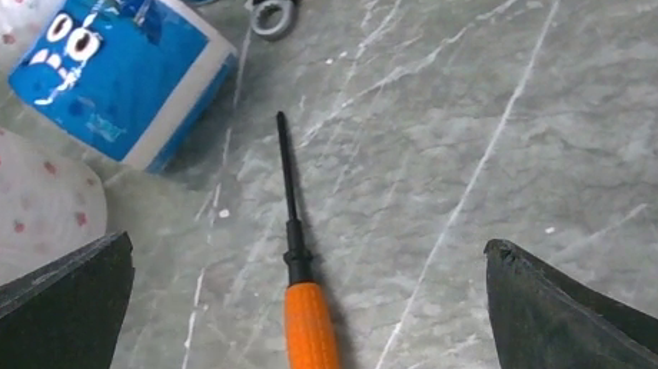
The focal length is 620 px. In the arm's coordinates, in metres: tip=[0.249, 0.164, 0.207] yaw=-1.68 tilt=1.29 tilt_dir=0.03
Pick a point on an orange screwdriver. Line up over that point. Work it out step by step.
Orange screwdriver: at (305, 308)
Spot straight below the gripper: (489, 345)
Gap right in the picture ~ -0.092 m
Gap up in the picture ~ 0.022 m
Picture right, in the arm's axes = (cos(yaw), sin(yaw)) = (cos(-1.68), sin(-1.68)) = (-0.109, -0.994)
Picture up, in the arm's axes = (-sin(yaw), cos(yaw)) = (0.994, -0.109)
Move = gap right * picture right + gap up * picture up = -0.092 * (-0.109, -0.994) + 0.022 * (0.994, -0.109) = (0.032, 0.089) m
Goal = tip + move = (0.249, 0.164) + (0.032, 0.089) = (0.281, 0.253) m
Length of the move = sqrt(0.032**2 + 0.089**2) = 0.095 m
Lined up before the move (within 0.02 m)? 0.095 >= 0.02, so no
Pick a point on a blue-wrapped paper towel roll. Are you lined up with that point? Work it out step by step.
Blue-wrapped paper towel roll: at (128, 62)
Spot straight below the gripper: (489, 345)
Gap right in the picture ~ -0.172 m
Gap up in the picture ~ 0.158 m
Picture right, in the arm's axes = (cos(yaw), sin(yaw)) = (cos(-1.68), sin(-1.68)) = (-0.109, -0.994)
Picture up, in the arm's axes = (-sin(yaw), cos(yaw)) = (0.994, -0.109)
Move = gap right * picture right + gap up * picture up = -0.172 * (-0.109, -0.994) + 0.158 * (0.994, -0.109) = (0.176, 0.154) m
Goal = tip + move = (0.249, 0.164) + (0.176, 0.154) = (0.425, 0.318) m
Length of the move = sqrt(0.176**2 + 0.154**2) = 0.234 m
Lined up (within 0.02 m)? 0.234 >= 0.02, so no
